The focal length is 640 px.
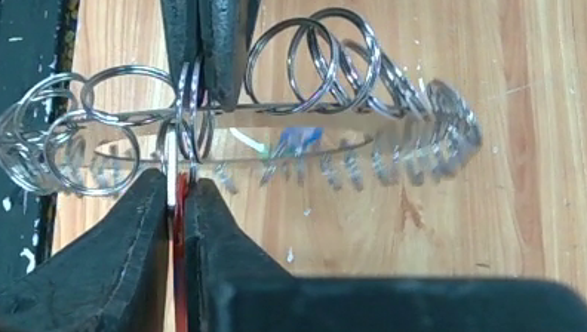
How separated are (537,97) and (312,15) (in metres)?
0.137

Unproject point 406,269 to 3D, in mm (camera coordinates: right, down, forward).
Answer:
(60, 55, 365)

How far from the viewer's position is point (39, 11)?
1.263ft

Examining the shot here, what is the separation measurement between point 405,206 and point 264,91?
0.340 ft

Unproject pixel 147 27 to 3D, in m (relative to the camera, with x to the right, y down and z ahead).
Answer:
(-0.092, -0.087, 0.385)

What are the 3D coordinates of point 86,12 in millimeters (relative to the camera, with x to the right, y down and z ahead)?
(-132, -98, 386)

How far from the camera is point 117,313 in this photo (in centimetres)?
7.3

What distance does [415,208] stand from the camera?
37.0cm

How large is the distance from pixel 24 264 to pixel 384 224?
0.208 m

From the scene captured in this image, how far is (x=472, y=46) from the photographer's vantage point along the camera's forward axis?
15.29 inches

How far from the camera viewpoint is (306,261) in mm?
363

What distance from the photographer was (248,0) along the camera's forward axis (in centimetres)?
12.4

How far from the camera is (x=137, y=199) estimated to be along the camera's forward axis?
12.5cm

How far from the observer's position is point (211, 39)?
116mm

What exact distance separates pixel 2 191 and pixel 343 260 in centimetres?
20.4

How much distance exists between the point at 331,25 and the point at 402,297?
1.191 feet

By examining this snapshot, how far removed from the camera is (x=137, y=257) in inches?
3.80
